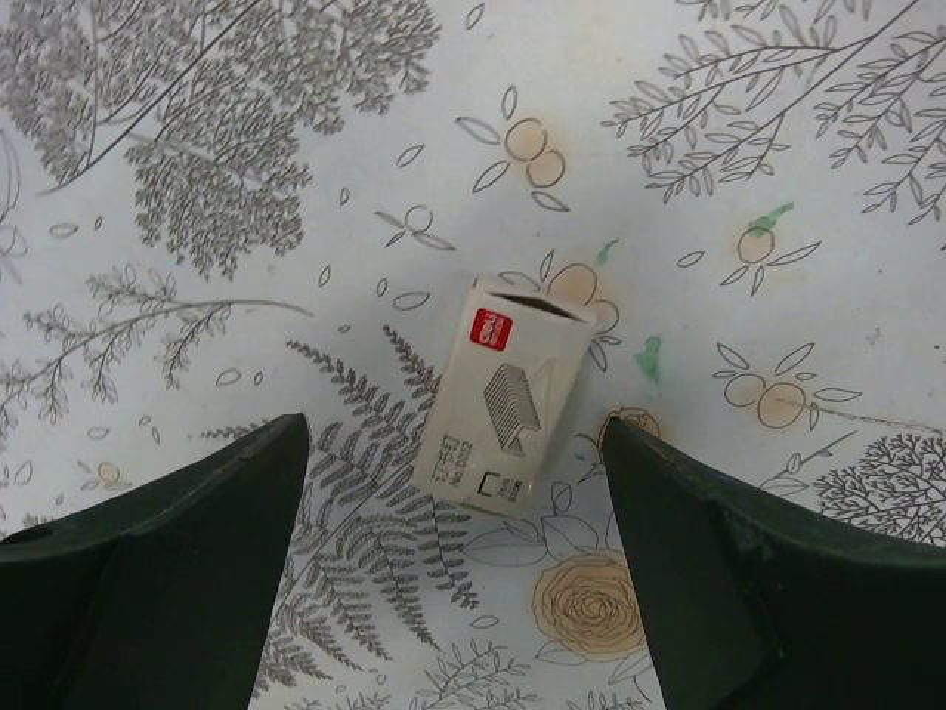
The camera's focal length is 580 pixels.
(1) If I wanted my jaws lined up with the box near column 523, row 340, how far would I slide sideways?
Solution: Right: 15 millimeters.
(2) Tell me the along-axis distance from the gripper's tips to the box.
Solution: Approximately 5 millimeters.
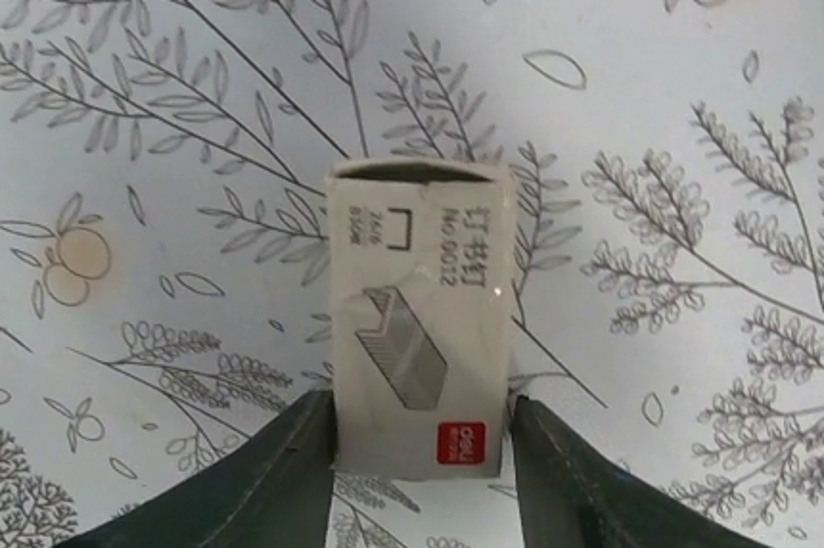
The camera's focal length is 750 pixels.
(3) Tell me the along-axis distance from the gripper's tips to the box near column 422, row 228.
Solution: Approximately 7 millimeters.
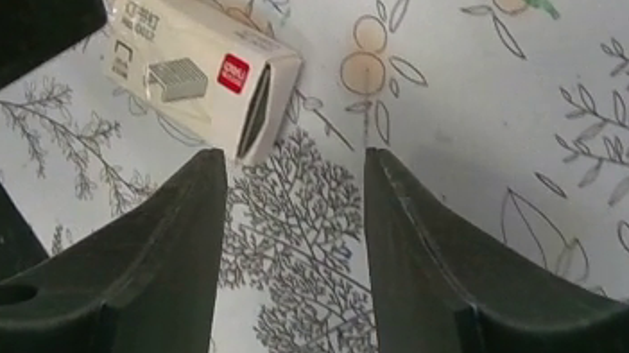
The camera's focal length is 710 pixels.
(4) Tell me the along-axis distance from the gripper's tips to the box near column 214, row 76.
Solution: Approximately 36 millimeters.
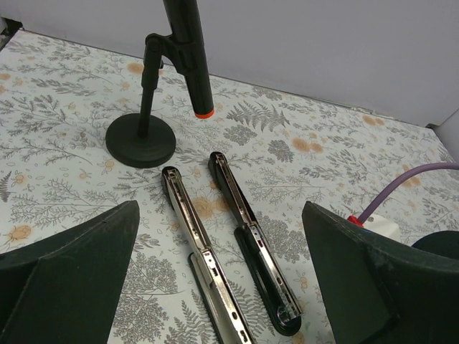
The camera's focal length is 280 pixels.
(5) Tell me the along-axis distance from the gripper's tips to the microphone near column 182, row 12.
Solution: Approximately 255 millimeters.
